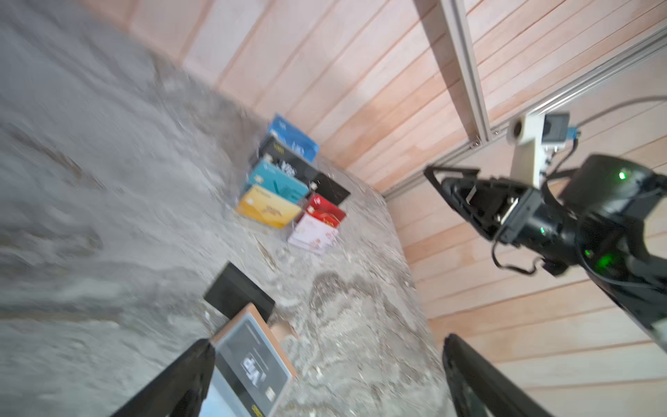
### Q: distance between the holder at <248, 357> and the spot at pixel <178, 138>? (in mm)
About 277 mm apart.

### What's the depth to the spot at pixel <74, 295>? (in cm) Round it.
Close to 19 cm.

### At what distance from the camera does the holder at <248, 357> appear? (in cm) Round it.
The holder at <248, 357> sits about 26 cm away.

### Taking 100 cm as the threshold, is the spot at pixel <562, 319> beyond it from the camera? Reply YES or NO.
NO

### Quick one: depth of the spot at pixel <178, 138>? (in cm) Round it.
Its depth is about 32 cm.

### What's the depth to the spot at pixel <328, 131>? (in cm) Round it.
I'd say 62 cm.

